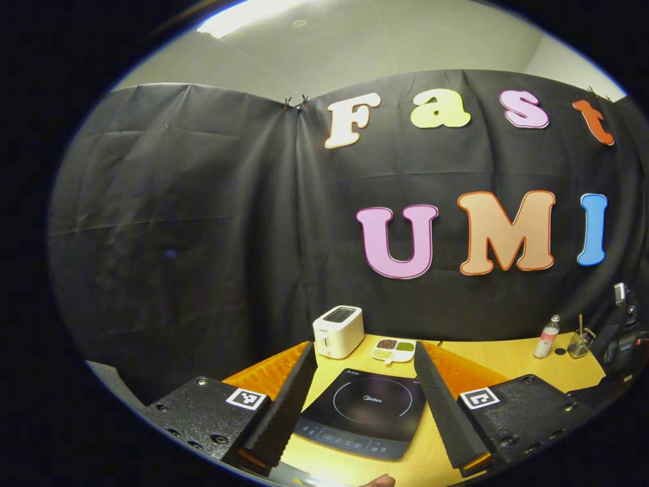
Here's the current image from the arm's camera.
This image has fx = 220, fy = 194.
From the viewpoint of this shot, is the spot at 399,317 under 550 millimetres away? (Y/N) N
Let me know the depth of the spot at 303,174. 1054 millimetres
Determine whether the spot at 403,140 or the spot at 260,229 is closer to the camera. the spot at 403,140
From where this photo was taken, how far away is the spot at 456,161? 602 millimetres
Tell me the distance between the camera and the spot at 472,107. 513 millimetres
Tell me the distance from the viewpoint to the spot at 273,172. 991 millimetres
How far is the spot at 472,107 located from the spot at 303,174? 859 millimetres
